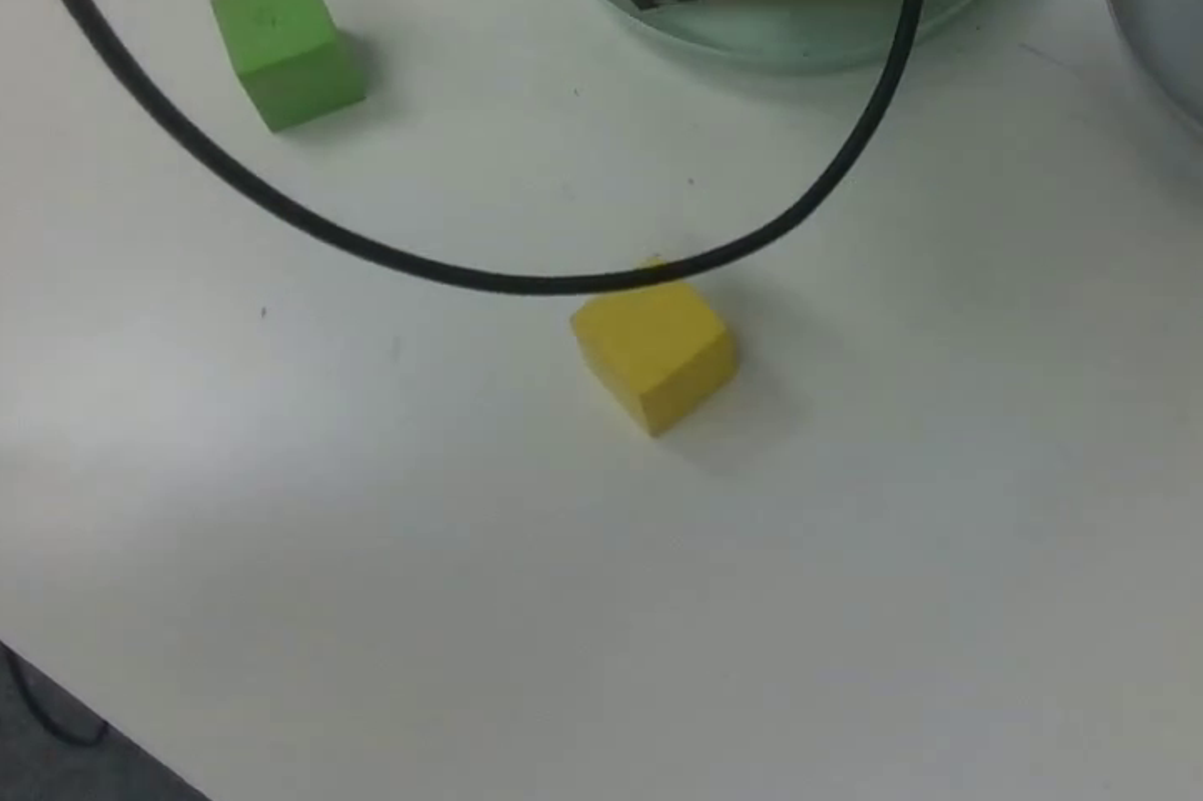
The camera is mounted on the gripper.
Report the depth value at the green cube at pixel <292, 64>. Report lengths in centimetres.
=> 50.8cm
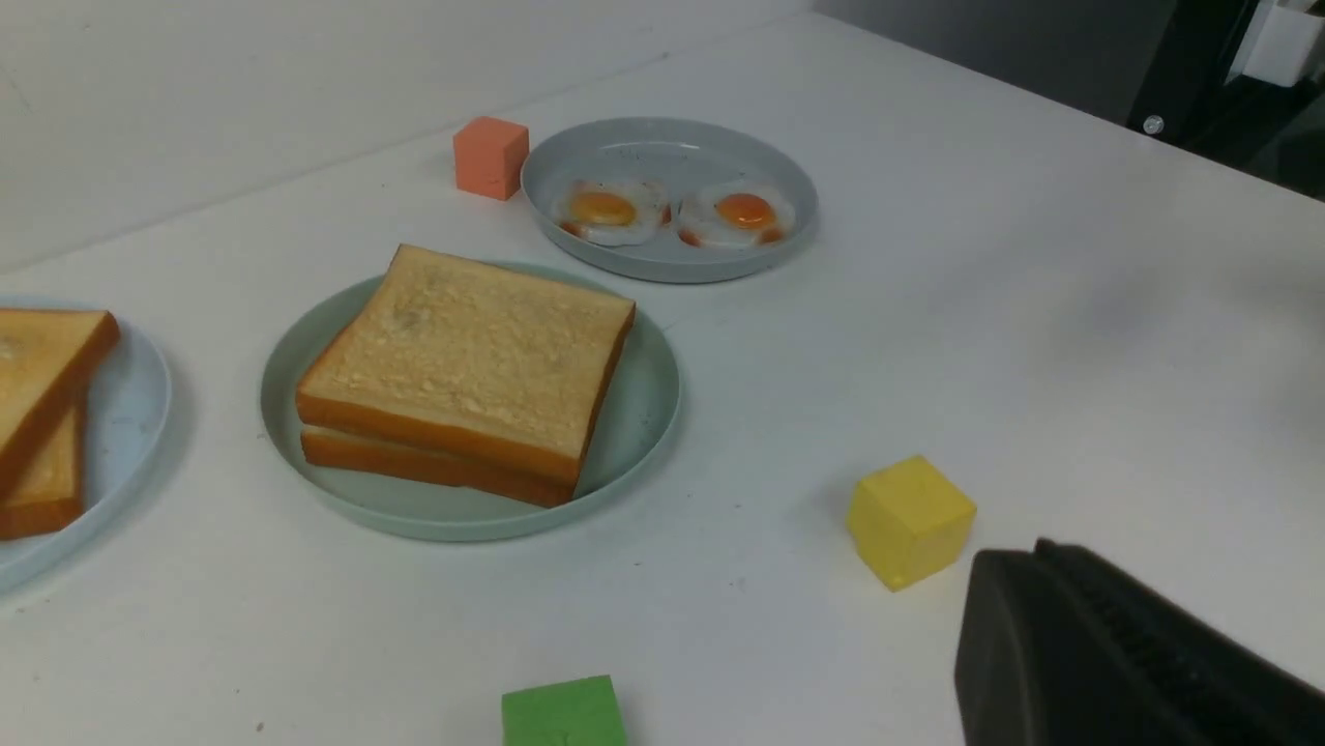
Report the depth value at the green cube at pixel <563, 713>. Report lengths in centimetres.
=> 28.4cm
